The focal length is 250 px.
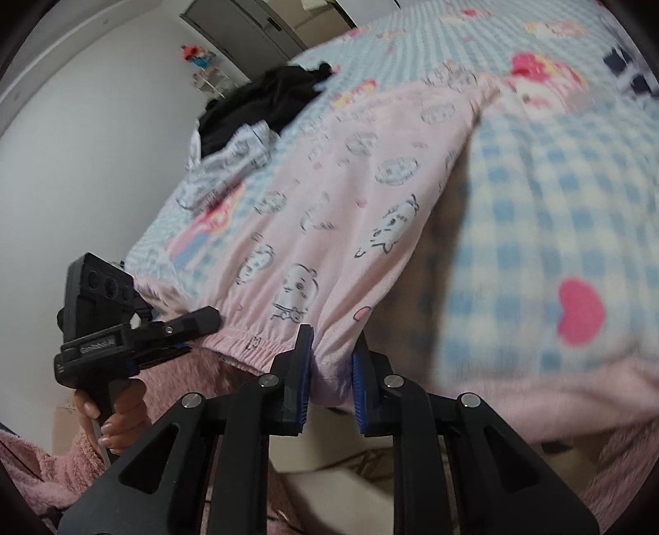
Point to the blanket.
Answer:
(556, 198)

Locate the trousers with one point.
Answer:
(350, 214)

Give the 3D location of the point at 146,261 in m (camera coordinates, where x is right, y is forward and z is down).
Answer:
(-0.499, 0.568, -0.020)

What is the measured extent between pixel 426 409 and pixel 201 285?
322mm

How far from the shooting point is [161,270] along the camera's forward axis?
1.294 ft

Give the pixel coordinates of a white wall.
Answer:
(82,144)

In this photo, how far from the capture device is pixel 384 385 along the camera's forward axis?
7.9cm

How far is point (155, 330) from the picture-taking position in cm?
14.3

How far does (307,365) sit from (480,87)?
12.43 inches

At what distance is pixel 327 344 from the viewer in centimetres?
10.9

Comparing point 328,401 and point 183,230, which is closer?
point 328,401

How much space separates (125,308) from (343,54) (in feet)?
3.210

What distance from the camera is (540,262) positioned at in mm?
103

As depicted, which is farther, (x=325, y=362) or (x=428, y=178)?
(x=428, y=178)

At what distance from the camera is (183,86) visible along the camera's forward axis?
1771mm

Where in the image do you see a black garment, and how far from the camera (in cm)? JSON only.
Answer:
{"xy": [264, 103], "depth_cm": 47.1}

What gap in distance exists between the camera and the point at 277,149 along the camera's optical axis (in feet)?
1.336

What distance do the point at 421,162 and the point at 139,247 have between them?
3.165 feet

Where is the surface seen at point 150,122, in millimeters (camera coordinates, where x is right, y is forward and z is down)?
(-1624, 1607, -1348)

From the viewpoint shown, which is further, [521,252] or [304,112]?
[304,112]

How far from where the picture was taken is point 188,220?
1.784 ft
